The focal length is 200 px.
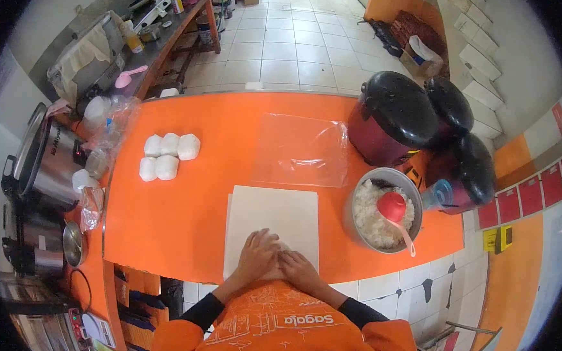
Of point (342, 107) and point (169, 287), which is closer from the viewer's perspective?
point (342, 107)

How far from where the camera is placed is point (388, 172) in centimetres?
51.1

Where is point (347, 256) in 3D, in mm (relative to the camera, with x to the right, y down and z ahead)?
(199, 242, 537)

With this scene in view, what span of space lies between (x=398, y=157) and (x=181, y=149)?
0.68m

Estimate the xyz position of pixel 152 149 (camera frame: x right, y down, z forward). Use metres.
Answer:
(-0.432, -0.088, 0.559)

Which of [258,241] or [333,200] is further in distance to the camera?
[333,200]

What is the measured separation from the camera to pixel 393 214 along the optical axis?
482mm

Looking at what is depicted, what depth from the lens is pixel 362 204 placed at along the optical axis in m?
0.52

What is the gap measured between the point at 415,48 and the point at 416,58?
0.16m

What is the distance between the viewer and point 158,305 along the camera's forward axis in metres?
0.92

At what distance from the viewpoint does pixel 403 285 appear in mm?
1210

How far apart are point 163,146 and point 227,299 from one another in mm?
504

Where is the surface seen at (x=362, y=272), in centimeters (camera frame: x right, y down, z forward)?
(25.8, 30.4, 53.2)

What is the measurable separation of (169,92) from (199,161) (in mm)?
390

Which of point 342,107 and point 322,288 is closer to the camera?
point 322,288

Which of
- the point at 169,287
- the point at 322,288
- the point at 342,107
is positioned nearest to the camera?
the point at 322,288

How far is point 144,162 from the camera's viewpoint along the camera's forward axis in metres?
0.53

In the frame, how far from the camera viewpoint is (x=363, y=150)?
584 mm

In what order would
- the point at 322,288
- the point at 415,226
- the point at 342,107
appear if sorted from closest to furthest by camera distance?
the point at 322,288
the point at 415,226
the point at 342,107

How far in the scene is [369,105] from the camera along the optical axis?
0.47 meters

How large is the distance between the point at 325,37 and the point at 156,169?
8.538 ft

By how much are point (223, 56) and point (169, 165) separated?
6.009 ft

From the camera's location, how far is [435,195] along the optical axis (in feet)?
1.55
